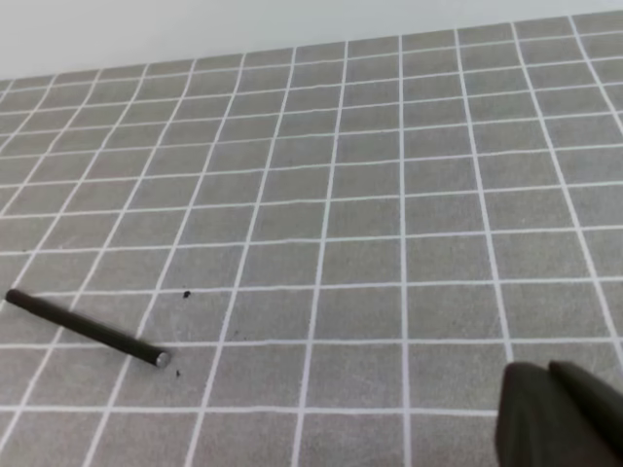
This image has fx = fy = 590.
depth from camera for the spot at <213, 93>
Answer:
54.5 cm
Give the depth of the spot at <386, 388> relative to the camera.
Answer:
29.5 cm
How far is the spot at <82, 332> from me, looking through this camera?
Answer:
35.6 cm
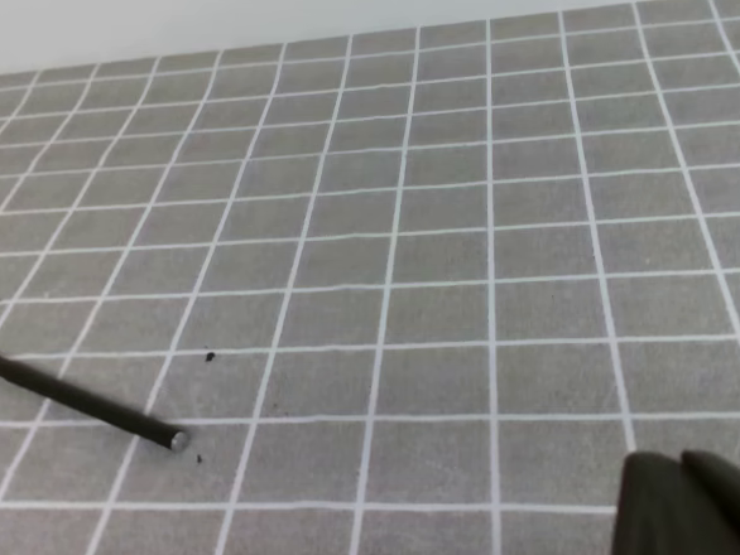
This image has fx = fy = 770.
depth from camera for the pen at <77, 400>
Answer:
35.3 cm
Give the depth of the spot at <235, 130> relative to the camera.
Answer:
51.6 cm
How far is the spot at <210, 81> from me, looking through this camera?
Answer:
56.8 cm
